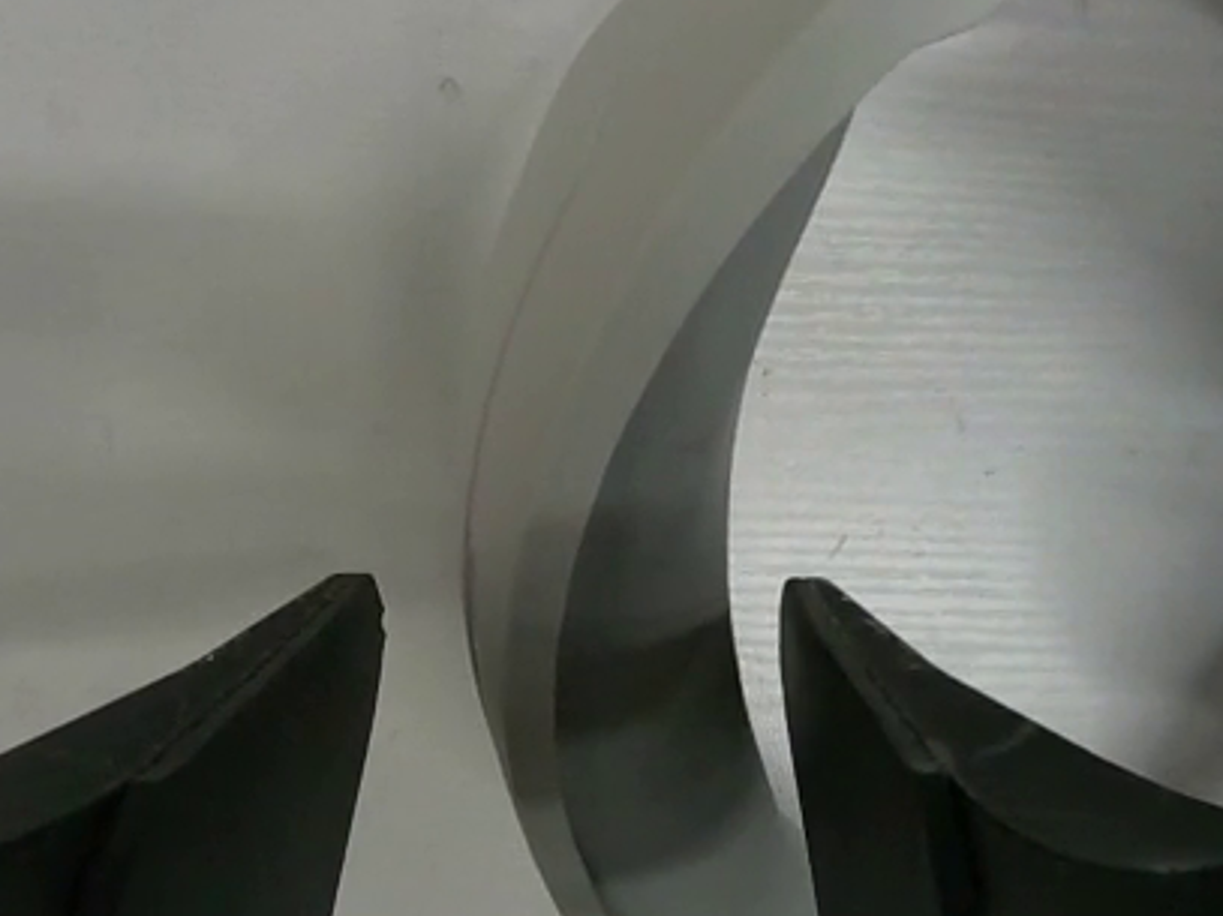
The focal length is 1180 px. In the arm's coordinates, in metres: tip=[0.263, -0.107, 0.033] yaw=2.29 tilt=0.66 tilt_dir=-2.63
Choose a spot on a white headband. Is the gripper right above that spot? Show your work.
White headband: at (575, 337)
Going straight down, the gripper lands at: (573, 537)
Error right in the picture ≈ -0.005 m
Error up in the picture ≈ 0.038 m
Picture right, in the arm's axes = (cos(yaw), sin(yaw)) = (cos(2.29), sin(2.29)) = (-0.659, 0.752)
Picture up, in the arm's axes = (-sin(yaw), cos(yaw)) = (-0.752, -0.659)
Move = error right × picture right + error up × picture up = -0.005 × (-0.659, 0.752) + 0.038 × (-0.752, -0.659) = (-0.025, -0.029) m
New position = tip + move = (0.263, -0.107) + (-0.025, -0.029) = (0.238, -0.136) m
Length of the move = √((-0.025)² + (-0.029)²) = 0.038 m
Lined up (within 0.02 m)? 0.038 ≥ 0.02, so no
